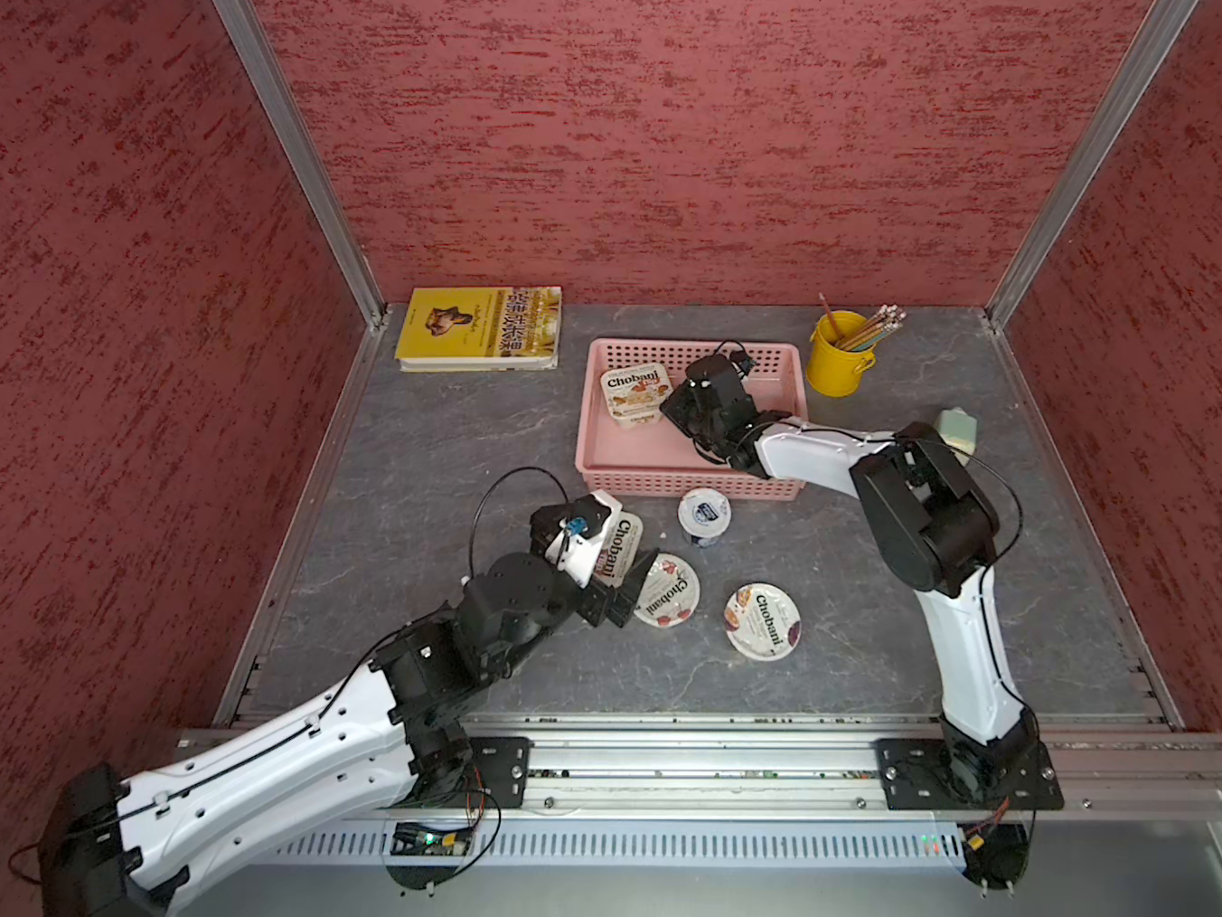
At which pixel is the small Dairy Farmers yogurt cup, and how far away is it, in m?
(704, 513), 0.904 m
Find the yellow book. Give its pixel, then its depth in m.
(441, 329), 1.150 m
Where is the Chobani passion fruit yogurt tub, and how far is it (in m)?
(763, 620), 0.816 m
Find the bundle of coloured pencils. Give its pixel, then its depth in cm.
(886, 320), 99.2 cm
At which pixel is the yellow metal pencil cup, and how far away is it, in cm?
(835, 371), 106.1 cm
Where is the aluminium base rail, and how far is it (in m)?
(553, 772), 0.767 m
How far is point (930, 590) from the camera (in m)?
0.571
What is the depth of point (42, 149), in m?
0.593
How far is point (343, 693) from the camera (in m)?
0.527
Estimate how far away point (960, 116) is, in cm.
96.9
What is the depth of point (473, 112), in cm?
96.2
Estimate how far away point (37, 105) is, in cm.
59.1
